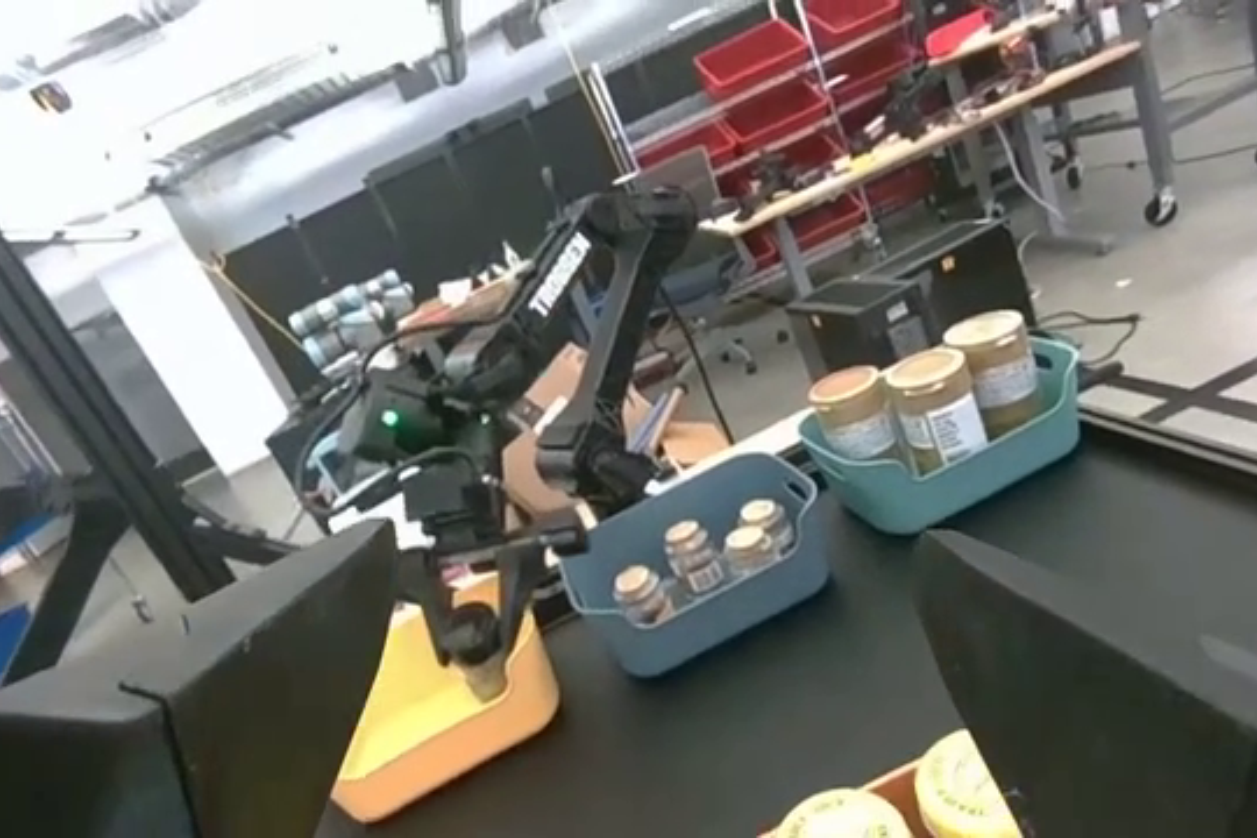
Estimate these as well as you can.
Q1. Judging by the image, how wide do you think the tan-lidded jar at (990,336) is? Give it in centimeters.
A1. 4.9 centimeters, roughly.

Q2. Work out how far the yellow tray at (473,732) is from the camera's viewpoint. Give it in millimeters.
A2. Close to 550 millimeters.

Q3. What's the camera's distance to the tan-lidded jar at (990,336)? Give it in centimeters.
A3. 58.9 centimeters from the camera.

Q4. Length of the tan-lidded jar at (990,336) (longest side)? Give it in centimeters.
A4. Roughly 9.3 centimeters at its longest.

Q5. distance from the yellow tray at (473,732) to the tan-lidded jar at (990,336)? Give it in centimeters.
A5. Straight line: 49.9 centimeters.

